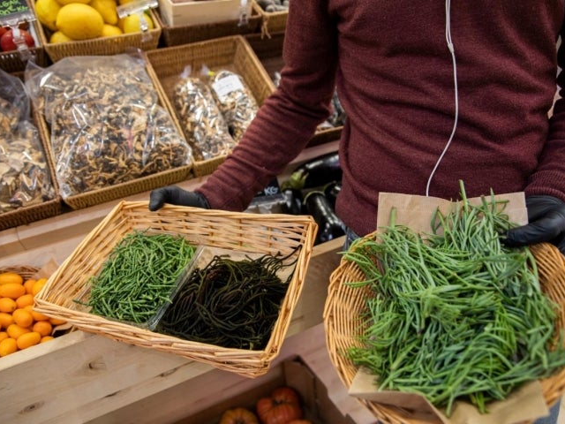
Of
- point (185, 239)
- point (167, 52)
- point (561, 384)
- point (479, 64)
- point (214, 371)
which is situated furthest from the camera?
point (167, 52)

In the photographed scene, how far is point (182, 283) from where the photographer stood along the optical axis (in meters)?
1.07

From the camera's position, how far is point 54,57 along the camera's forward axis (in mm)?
1727

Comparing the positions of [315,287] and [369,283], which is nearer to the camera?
[369,283]

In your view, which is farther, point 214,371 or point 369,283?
point 214,371

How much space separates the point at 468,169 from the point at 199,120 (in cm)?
114

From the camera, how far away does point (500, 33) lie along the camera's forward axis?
0.82 meters

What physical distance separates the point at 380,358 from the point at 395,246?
20 cm

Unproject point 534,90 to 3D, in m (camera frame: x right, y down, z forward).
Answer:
(0.49, -0.23, 0.88)

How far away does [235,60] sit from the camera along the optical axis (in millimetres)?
2082

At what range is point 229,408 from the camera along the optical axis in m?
1.70

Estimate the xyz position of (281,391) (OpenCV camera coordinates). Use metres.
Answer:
(0.00, 0.67, 1.70)

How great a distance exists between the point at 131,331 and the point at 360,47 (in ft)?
2.35

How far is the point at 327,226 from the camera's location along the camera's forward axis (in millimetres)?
1704

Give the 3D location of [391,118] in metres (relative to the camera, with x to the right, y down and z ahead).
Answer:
(0.22, -0.19, 0.94)

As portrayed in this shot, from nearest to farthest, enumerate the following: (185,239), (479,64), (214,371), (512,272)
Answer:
1. (512,272)
2. (479,64)
3. (185,239)
4. (214,371)

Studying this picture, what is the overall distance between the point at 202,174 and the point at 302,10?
814 mm

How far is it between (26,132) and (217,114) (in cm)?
68

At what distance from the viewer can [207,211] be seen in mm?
1094

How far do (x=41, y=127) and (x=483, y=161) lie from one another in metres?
1.43

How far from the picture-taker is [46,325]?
1.21 m

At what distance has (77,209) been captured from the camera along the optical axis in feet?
4.94

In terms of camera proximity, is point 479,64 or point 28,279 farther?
point 28,279
